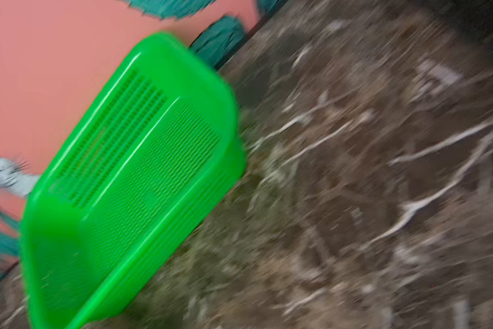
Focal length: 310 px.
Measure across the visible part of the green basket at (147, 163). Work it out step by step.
Physical size ~ 38.1 cm
Opposite edges: (27, 303), (217, 75)
Apparent size = sqrt((217 - 27)**2 + (303 - 75)**2) = 297 px
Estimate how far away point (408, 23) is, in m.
0.336
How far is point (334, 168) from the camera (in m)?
0.338
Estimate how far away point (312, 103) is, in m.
0.377
